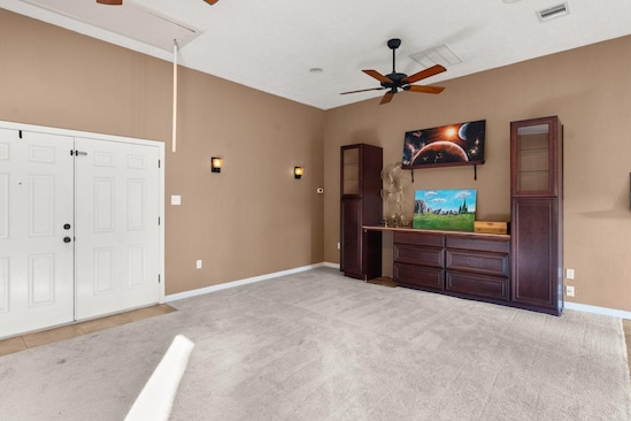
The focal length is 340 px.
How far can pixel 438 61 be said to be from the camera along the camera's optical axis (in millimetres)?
4607

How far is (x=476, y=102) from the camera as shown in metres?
5.05

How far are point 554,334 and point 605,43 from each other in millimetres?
3430

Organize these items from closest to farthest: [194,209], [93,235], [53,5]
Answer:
[53,5] → [93,235] → [194,209]

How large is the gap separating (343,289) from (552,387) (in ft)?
9.76

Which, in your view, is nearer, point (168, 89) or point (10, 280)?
point (10, 280)

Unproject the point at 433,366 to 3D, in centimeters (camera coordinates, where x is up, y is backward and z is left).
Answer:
(-127, -283, -96)

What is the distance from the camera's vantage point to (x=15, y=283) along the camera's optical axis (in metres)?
3.33

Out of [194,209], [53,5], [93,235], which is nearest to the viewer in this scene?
[53,5]

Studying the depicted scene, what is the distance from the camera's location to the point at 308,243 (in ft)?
21.8

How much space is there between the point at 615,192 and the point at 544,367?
253 cm

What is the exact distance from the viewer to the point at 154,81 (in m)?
4.36

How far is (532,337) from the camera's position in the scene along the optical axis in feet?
11.3

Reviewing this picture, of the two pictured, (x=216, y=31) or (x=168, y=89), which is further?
(x=168, y=89)

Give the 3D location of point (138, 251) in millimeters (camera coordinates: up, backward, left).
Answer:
(-524, -4279, 2297)

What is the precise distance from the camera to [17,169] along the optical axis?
332 centimetres

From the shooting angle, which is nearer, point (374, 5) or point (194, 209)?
point (374, 5)

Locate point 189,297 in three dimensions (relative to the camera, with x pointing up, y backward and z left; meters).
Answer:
(-1.23, -4.76, 1.81)

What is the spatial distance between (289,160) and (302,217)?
3.75 ft

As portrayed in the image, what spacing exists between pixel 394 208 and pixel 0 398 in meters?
5.28

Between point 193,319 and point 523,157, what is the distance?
450 cm

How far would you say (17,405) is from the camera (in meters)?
2.21

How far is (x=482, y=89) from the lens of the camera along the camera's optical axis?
16.4 ft
